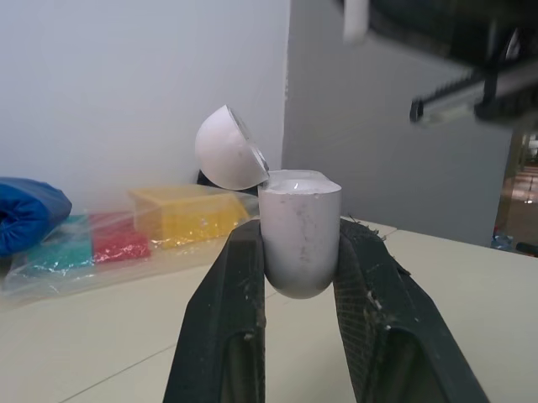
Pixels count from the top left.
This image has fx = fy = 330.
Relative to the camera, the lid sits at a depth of 7.8 cm.
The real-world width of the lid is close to 1.4 cm.
